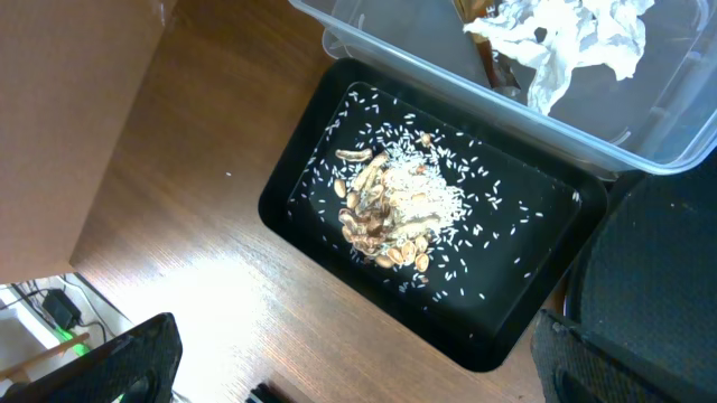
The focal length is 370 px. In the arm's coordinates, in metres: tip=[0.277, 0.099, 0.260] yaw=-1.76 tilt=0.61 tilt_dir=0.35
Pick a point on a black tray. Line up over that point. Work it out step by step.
Black tray: pixel (472, 324)
Going straight down, the gripper lands at: (452, 253)
Error right in the picture ≈ 0.018 m
Error up in the picture ≈ -0.066 m
Picture right, in the arm's axes = (cos(yaw), sin(yaw)) = (cos(-1.76), sin(-1.76)) = (-0.188, -0.982)
Picture up, in the arm's axes = (-sin(yaw), cos(yaw)) = (0.982, -0.188)
Move = error right × picture right + error up × picture up = 0.018 × (-0.188, -0.982) + (-0.066) × (0.982, -0.188) = (-0.068, -0.005) m
New position = tip + move = (0.277, 0.099) + (-0.068, -0.005) = (0.209, 0.094) m
Distance to move = √((-0.068)² + (-0.005)²) = 0.068 m
Lined up to begin with (within 0.02 m)? 0.068 ≥ 0.02, so no
